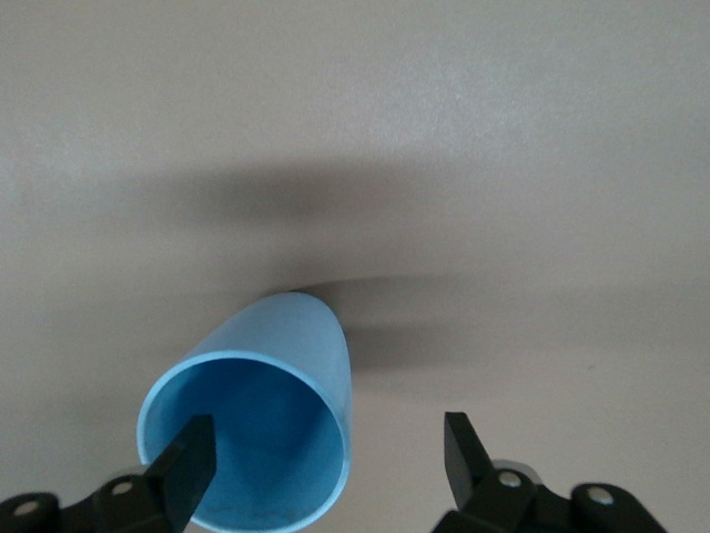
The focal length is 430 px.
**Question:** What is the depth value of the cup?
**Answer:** 22.1cm

